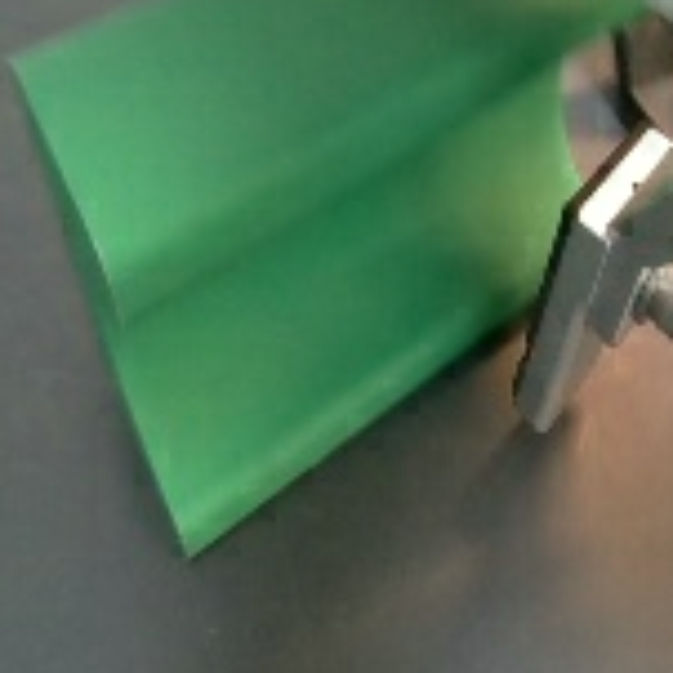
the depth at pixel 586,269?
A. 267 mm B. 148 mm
B
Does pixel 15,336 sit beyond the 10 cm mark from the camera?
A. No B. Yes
B
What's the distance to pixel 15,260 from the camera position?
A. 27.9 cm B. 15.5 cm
B
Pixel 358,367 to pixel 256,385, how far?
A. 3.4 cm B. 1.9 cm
B
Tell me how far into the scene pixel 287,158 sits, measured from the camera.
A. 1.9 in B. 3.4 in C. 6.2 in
B
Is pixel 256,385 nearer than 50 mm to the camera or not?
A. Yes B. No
B
